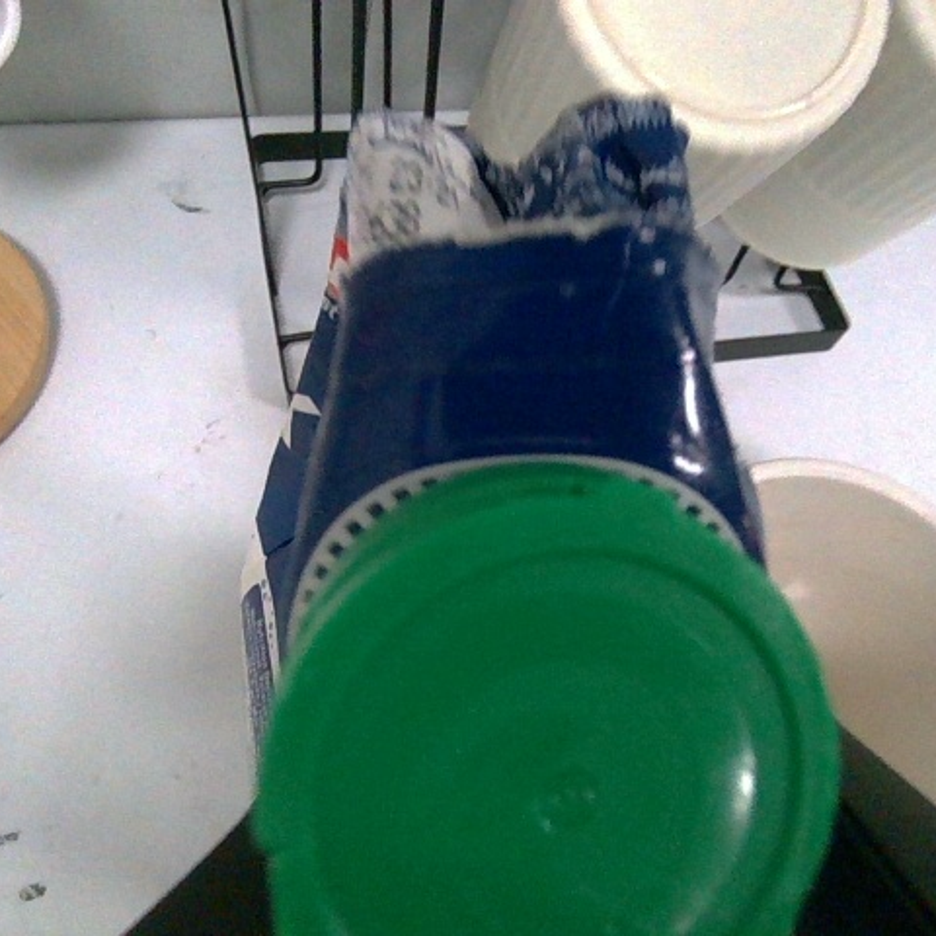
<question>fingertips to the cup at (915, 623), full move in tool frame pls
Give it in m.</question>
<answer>0.107 meters to the right, then 0.067 meters down, then 0.082 meters forward</answer>
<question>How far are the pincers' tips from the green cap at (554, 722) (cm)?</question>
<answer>4.3 centimeters</answer>
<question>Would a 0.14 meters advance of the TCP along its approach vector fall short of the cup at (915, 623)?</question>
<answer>No</answer>
